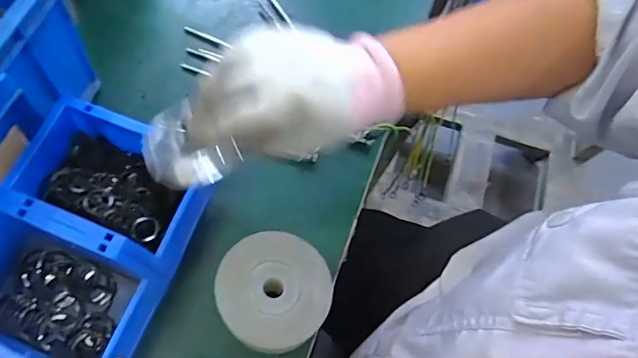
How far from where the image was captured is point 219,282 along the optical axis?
343 mm

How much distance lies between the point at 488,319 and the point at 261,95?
182 millimetres

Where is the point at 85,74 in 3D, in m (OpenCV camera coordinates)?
(-0.240, -0.107, 0.443)

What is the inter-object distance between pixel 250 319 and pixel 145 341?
0.104 meters

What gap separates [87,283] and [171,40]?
0.281m

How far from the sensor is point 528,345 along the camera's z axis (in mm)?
253

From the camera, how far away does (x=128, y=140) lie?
396mm

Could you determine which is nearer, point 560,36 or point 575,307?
point 575,307

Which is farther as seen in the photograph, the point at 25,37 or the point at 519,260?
the point at 25,37

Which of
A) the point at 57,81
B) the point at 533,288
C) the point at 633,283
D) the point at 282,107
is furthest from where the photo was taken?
the point at 57,81

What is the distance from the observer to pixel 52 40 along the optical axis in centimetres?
37.1

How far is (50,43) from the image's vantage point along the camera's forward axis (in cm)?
37.0

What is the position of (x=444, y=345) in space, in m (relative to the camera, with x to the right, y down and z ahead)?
(0.075, 0.105, 0.303)

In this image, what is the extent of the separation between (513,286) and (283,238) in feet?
0.529

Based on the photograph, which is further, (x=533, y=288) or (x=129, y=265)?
(x=129, y=265)

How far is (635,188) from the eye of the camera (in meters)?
0.297

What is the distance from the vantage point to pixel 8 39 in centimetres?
31.8

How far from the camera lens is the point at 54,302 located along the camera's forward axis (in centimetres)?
36.9

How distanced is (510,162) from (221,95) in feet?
3.979

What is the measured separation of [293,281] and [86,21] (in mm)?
390

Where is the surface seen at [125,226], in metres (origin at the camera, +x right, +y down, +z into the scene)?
(-0.174, 0.042, 0.390)

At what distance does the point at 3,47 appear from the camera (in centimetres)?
31.6

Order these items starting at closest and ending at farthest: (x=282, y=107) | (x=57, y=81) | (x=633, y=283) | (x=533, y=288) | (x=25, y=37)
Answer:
(x=633, y=283)
(x=533, y=288)
(x=282, y=107)
(x=25, y=37)
(x=57, y=81)
